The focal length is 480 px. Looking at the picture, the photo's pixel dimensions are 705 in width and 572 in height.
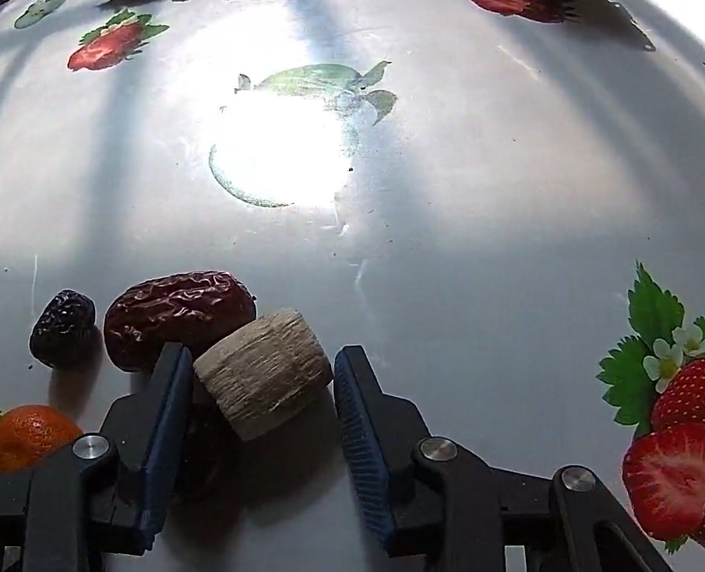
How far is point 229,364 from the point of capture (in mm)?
108

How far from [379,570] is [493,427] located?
4.7 cm

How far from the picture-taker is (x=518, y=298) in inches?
5.54

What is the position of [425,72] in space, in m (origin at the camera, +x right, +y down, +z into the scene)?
(0.036, -0.095, 0.201)

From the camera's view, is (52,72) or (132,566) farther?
(52,72)

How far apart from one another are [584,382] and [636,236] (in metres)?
0.059

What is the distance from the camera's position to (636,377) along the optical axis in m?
0.123

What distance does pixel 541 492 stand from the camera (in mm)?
76

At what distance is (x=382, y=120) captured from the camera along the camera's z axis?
0.186 m

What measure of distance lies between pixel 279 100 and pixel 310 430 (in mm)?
143

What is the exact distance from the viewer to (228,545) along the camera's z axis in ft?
0.360

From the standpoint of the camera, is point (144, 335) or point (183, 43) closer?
point (144, 335)

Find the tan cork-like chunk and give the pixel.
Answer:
(265, 373)

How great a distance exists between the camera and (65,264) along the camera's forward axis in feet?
0.528

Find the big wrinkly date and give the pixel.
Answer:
(178, 318)

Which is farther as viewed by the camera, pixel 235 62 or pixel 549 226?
pixel 235 62

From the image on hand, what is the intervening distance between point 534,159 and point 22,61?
35.2cm

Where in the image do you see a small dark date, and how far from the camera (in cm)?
(62, 328), 12.9 cm

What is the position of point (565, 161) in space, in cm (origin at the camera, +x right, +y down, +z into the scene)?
(8.4, -4.5, 16.7)

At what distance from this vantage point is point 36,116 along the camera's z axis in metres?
0.221
